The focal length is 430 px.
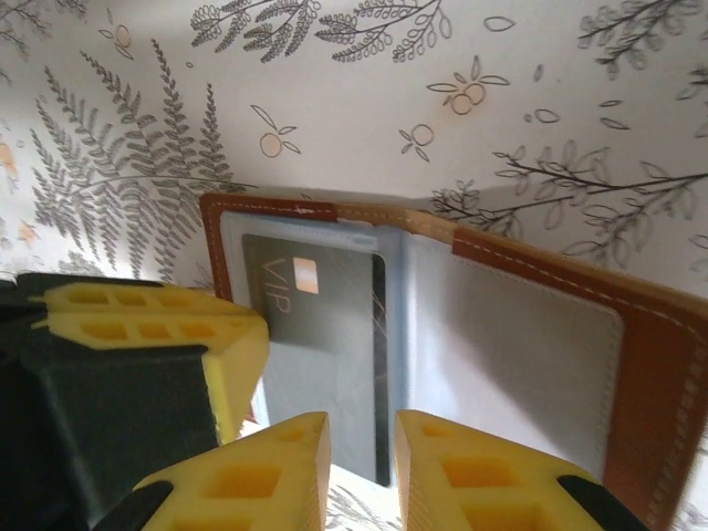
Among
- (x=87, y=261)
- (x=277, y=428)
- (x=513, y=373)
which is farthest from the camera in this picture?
(x=87, y=261)

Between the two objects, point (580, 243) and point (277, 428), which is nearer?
point (277, 428)

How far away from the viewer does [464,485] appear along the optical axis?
0.236 ft

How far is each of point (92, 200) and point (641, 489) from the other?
0.753 ft

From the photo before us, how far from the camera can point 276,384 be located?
161mm

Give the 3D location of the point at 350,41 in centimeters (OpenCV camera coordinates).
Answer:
(-0.2, -6.0, 11.6)

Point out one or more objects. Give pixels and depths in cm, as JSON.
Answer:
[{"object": "reddish-brown leather card holder", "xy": [653, 376], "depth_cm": 8.0}, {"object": "dark grey credit card", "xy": [321, 332], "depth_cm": 13.8}]

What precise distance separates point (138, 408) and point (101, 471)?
0.65 inches

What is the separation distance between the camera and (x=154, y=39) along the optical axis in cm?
14.9

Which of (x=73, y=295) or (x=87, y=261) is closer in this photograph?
(x=73, y=295)

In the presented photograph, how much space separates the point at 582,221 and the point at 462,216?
0.096ft

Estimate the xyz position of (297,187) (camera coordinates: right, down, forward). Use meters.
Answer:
(-0.020, -0.025, 0.141)

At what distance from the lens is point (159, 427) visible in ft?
0.347

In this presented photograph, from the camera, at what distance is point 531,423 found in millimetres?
104

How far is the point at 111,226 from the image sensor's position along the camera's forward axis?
0.662ft

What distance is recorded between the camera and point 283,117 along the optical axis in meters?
0.134

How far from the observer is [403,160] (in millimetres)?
120

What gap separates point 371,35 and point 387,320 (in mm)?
76
